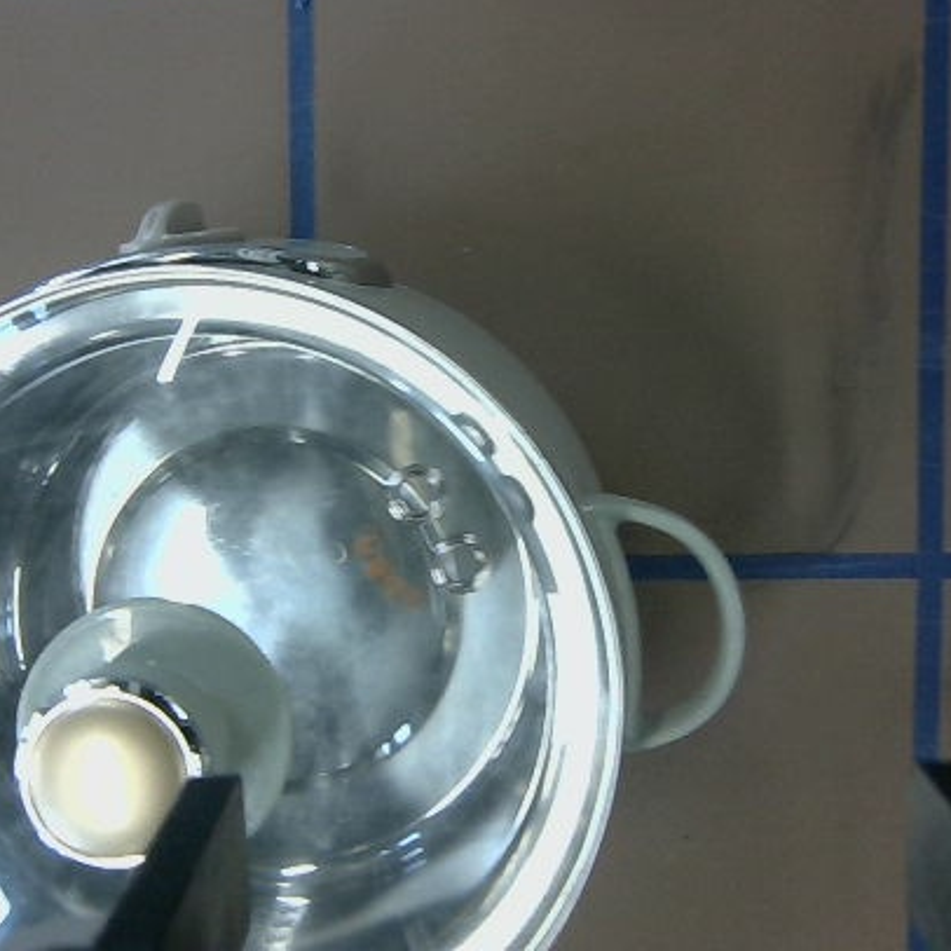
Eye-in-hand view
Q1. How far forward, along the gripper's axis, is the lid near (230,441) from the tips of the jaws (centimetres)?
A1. Approx. 18.3 cm.

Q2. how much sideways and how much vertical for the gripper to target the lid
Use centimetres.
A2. 9.3 cm to the left and 2.5 cm up to line up with the lid.

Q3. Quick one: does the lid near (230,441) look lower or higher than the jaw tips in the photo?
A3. The lid near (230,441) is higher in the photo.

